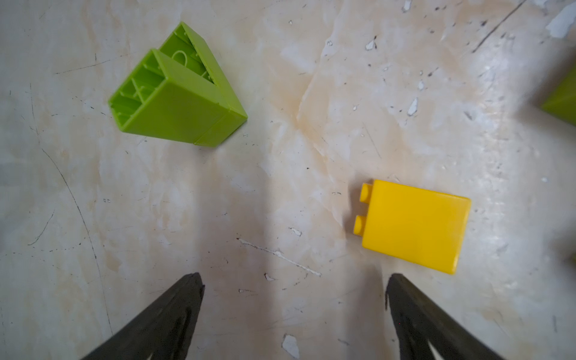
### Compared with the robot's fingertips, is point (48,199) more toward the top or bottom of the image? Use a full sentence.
Point (48,199) is nearer the top of the image than the robot's fingertips.

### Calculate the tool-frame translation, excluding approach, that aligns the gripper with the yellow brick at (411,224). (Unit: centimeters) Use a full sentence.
To line the gripper up with the yellow brick at (411,224) in its own frame, it should move 5.4 cm right and 2.8 cm up.

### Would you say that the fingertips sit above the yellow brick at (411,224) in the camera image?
No.

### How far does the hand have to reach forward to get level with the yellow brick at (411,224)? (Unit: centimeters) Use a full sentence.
The forward distance from the fingertips along the gripper's pointing direction to the yellow brick at (411,224) is 0.8 cm.

